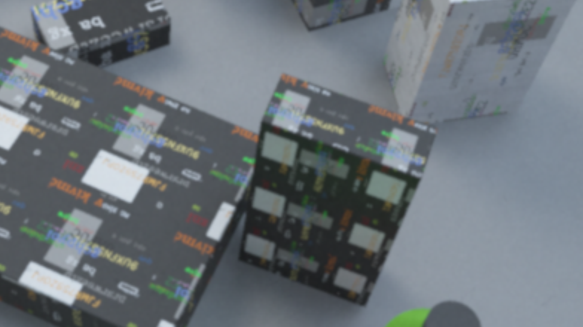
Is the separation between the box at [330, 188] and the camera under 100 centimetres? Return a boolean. true
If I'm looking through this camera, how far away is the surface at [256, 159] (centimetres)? ~63.6 centimetres
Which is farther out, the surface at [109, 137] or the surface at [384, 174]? the surface at [109, 137]
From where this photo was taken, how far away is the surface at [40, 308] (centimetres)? ~70.3 centimetres
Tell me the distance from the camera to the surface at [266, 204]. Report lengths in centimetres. ~67.7 centimetres
